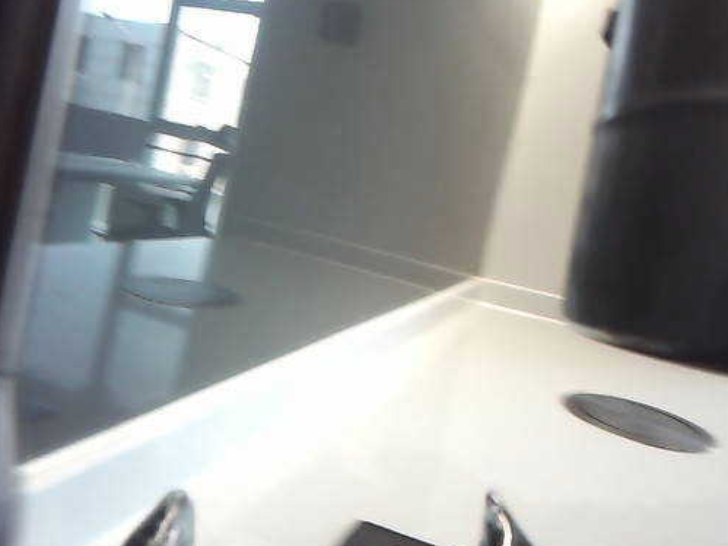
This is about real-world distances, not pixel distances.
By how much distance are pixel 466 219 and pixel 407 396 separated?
45.2cm

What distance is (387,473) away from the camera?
1.662 ft

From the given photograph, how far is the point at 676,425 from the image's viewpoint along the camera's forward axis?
0.775 metres

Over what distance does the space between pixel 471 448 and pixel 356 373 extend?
162 millimetres

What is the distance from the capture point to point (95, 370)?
0.362 metres

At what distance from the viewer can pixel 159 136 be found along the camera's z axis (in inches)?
14.17

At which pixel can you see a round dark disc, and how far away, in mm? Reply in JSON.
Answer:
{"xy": [639, 421], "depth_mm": 761}

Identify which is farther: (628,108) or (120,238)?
(120,238)

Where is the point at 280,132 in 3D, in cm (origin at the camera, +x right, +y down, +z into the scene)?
(-6.0, -10.2, 48.0)

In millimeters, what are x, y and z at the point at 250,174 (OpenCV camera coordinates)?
(-78, -68, 456)

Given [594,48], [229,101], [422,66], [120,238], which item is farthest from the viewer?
[594,48]

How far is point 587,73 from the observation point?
1210 millimetres

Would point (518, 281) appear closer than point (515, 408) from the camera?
No

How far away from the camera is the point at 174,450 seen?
16.19 inches

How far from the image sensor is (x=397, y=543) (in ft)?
1.305

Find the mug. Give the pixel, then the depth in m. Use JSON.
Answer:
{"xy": [724, 149], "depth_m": 0.113}

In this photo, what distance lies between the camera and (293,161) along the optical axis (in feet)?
1.678

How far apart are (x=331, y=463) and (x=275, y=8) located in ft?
1.073

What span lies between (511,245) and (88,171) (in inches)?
41.54
